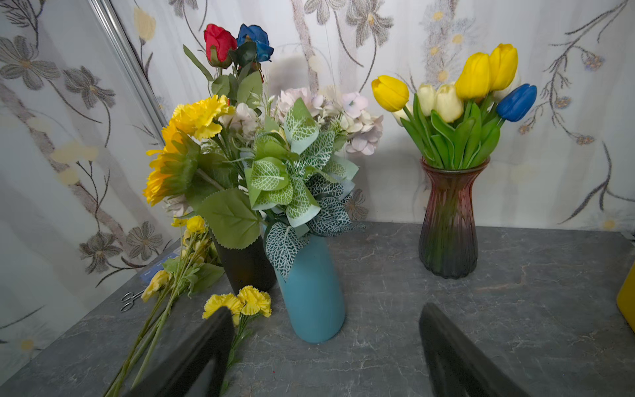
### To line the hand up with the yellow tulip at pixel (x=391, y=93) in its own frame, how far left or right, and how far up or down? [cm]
To center the yellow tulip at pixel (x=391, y=93) on the tool axis, the gripper moves 7.8 centimeters to the right and 6.8 centimeters up.

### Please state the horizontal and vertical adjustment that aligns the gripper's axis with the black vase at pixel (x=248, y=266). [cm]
To center the black vase at pixel (x=248, y=266) on the tool axis, the gripper moves 14.5 centimeters to the left and 22.3 centimeters down.

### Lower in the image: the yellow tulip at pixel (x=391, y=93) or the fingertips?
The fingertips are lower in the image.

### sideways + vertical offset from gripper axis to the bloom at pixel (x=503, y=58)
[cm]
Aligning the claw with the bloom at pixel (x=503, y=58) in the gripper frame takes 20.5 centimeters to the right and 10.2 centimeters up.

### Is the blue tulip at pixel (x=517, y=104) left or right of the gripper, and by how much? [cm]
Roughly 24.6 centimeters to the right for the blue tulip at pixel (x=517, y=104).

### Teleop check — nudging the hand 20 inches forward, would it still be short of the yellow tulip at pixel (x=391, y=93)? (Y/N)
N

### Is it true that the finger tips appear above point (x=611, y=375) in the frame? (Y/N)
Y.

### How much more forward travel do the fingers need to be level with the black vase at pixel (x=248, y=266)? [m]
Around 0.263 meters forward.

